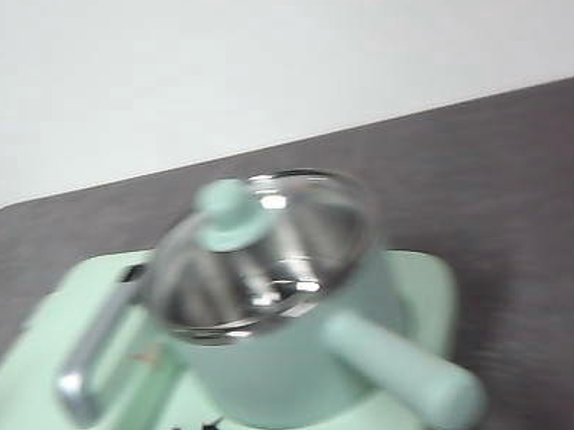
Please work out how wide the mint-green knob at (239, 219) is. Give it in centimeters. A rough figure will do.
About 4 cm across.
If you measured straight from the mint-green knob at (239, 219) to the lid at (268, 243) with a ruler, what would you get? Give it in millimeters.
Around 25 mm, point to point.
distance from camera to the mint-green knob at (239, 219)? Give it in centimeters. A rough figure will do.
It's about 39 cm away.
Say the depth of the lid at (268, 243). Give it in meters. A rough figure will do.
About 0.40 m from the camera.
